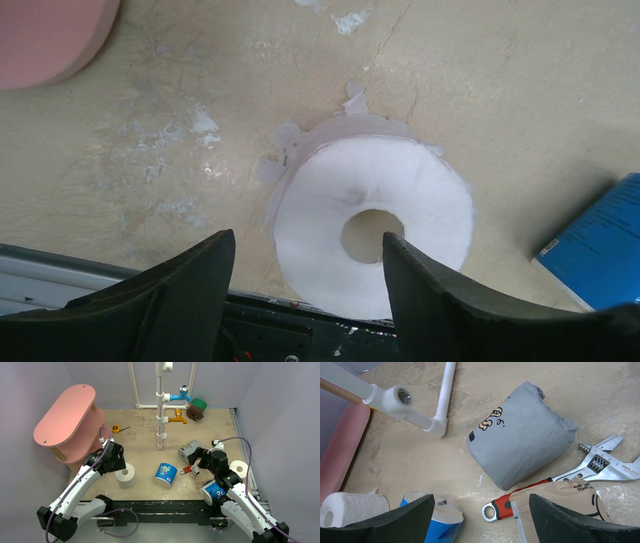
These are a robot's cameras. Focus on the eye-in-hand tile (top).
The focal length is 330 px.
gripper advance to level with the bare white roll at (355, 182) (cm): 3.2
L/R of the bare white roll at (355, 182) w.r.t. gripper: right
